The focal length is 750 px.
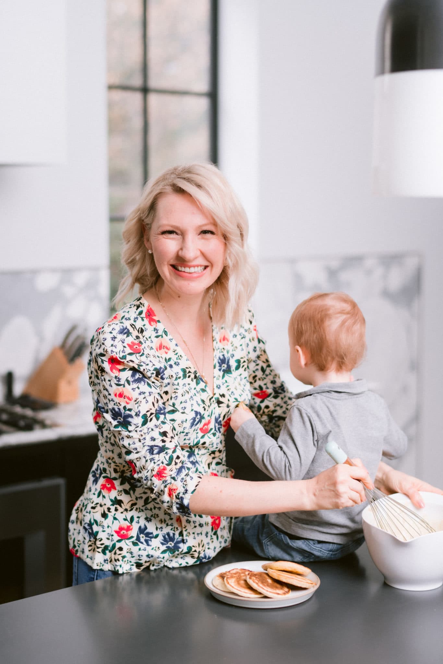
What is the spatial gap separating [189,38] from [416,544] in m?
2.75

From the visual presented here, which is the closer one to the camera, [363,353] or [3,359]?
[363,353]

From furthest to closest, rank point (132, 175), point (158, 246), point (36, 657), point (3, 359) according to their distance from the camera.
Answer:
point (132, 175)
point (3, 359)
point (158, 246)
point (36, 657)

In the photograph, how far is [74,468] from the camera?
2.34m

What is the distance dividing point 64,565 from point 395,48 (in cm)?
173

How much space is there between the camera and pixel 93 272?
2852 mm

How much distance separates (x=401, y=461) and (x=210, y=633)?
2882mm

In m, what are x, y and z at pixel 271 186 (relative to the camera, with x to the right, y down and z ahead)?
(0.22, -0.63, 3.25)

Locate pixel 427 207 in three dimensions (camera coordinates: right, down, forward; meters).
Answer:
(1.02, -0.61, 3.73)

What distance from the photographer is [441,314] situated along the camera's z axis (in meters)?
3.88

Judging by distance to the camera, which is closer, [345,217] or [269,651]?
[269,651]

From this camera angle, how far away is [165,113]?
333cm

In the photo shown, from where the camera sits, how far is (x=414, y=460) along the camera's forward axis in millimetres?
3822

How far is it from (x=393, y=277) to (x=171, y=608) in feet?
9.20

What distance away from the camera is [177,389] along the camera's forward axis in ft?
4.33

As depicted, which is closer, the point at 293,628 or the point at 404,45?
the point at 293,628

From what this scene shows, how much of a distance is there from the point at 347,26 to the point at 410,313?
1.39m

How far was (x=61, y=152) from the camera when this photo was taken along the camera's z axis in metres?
2.41

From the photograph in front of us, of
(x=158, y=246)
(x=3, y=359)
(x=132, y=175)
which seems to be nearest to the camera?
(x=158, y=246)

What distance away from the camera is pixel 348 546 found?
1.30 meters

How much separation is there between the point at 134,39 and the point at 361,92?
1040 millimetres

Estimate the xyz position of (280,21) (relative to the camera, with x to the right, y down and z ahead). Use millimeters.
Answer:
(248, -1303, 3164)

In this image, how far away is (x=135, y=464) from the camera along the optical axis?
4.01ft
